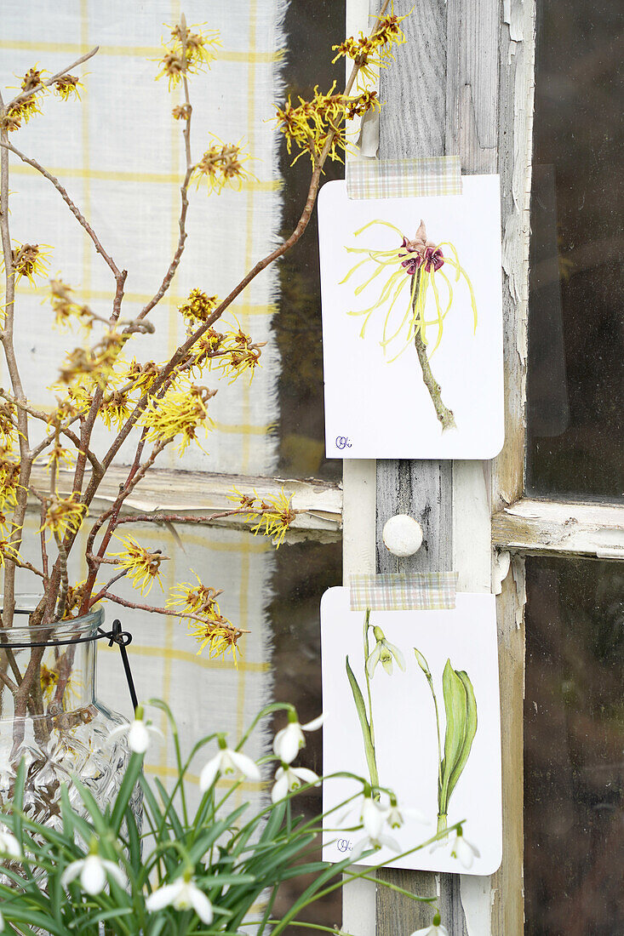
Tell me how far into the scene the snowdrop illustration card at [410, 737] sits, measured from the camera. 62.3 cm.
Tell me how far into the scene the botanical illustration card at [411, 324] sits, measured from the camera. 61.9 cm.
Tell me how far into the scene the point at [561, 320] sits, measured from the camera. 62.8 cm.
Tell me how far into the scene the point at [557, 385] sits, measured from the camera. 63.0 cm.
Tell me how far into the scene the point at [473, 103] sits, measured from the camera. 60.9 cm.
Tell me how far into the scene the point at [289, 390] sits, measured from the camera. 69.1 cm.
